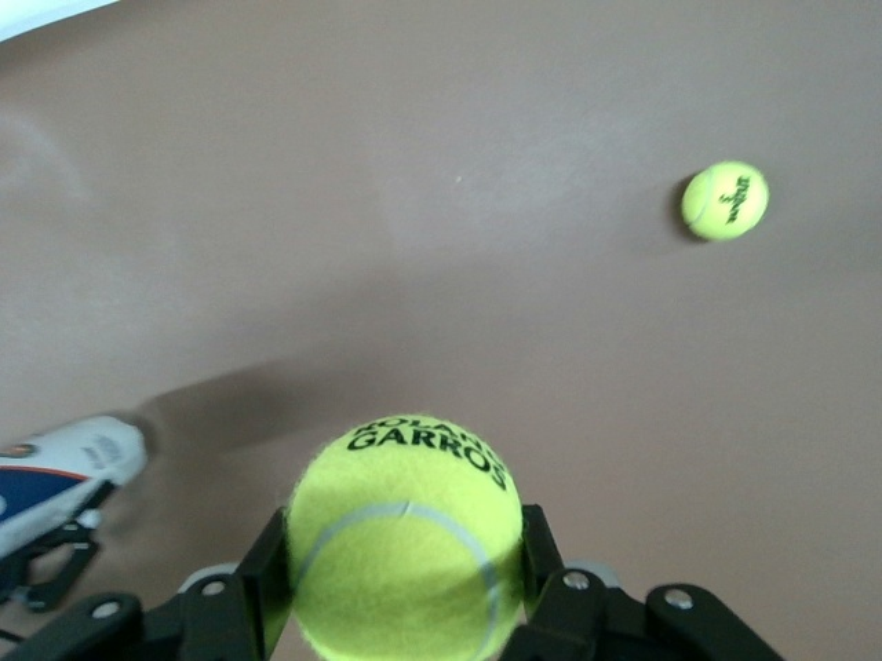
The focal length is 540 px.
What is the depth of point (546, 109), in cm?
50.2
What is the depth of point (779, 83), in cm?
49.6
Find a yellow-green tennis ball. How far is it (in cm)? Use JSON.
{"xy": [403, 517], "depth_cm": 11.9}
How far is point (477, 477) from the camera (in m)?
0.130
